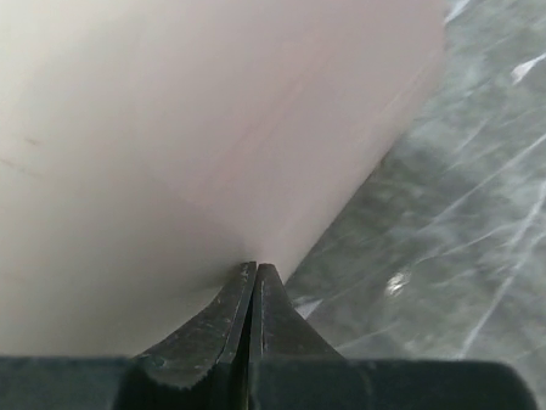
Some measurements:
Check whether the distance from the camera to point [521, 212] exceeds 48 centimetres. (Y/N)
N
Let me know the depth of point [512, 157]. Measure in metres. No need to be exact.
0.27 metres.
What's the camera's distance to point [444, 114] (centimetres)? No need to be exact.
Depth: 29 centimetres.
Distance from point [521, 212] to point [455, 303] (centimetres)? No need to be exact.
roughly 6 centimetres
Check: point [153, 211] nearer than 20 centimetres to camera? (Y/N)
Y
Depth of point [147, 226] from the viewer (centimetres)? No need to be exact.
Roughly 12 centimetres from the viewpoint.
